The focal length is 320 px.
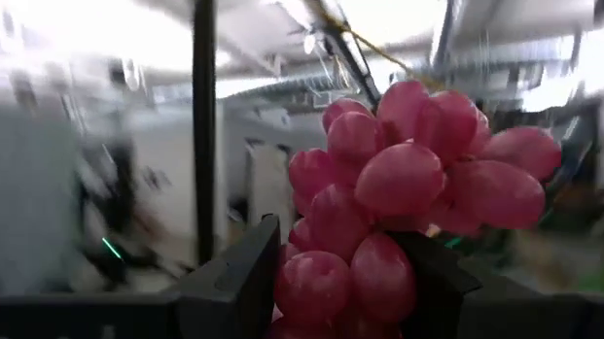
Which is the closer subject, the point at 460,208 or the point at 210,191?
the point at 460,208

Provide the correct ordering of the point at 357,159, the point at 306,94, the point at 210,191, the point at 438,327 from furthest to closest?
the point at 306,94 → the point at 210,191 → the point at 357,159 → the point at 438,327

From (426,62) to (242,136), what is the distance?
8.972ft

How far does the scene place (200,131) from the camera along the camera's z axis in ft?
1.93

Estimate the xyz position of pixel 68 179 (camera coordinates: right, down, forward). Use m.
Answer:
(-1.522, 0.064, 2.029)

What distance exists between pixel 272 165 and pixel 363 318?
4.50 m

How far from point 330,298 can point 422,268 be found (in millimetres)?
23

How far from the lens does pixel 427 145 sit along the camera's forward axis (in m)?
0.09

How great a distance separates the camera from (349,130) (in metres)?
0.09

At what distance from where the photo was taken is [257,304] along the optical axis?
0.07 m

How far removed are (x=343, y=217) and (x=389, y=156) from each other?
2.0 cm

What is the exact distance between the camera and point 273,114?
477.9 cm

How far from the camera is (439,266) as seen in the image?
69 millimetres

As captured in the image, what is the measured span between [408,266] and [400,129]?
3.9 centimetres

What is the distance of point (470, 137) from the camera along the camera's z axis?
0.283 ft

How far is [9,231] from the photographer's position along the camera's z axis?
1.72m

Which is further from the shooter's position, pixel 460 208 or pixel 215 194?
pixel 215 194

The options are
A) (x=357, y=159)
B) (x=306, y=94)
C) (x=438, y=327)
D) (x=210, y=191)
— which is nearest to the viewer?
(x=438, y=327)

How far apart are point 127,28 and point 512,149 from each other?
403.8cm

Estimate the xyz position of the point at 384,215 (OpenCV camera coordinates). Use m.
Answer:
(0.022, 0.012, 0.083)

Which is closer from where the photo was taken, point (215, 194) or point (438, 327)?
point (438, 327)

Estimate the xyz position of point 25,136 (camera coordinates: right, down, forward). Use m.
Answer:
(-1.615, -0.193, 1.819)

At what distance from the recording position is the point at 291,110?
187.83 inches
